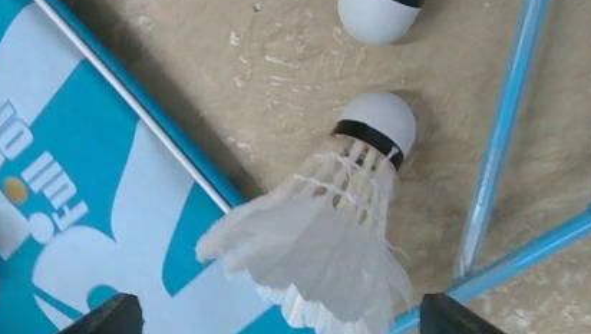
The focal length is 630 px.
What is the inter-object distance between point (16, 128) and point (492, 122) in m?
0.18

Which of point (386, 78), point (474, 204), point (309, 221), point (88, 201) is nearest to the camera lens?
point (309, 221)

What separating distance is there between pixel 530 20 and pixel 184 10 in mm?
125

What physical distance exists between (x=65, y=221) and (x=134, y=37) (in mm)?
79

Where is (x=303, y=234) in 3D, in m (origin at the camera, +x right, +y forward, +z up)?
(0.002, 0.178, -0.020)

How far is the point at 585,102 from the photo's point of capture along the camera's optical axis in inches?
8.25

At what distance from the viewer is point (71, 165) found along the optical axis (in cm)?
24.7

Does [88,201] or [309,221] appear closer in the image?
[309,221]

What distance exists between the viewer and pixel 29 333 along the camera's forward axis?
27.1cm

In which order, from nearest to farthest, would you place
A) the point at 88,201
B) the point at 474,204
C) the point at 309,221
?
the point at 309,221 → the point at 474,204 → the point at 88,201

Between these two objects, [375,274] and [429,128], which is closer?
[375,274]

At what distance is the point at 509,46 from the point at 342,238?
0.09 meters

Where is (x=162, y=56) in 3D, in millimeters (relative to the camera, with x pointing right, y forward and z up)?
(-52, 250, 43)

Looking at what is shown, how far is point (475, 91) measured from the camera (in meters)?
0.22

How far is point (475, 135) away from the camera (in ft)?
0.72

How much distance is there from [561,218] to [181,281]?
0.14 metres

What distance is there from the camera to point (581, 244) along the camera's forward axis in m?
0.21

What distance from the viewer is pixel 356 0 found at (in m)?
0.20

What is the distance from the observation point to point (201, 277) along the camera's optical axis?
9.36 inches

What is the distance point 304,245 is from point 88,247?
11.5 cm

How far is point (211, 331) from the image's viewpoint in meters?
0.24

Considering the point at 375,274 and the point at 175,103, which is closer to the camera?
the point at 375,274

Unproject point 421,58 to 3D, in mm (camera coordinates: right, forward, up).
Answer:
(44, 223, 37)
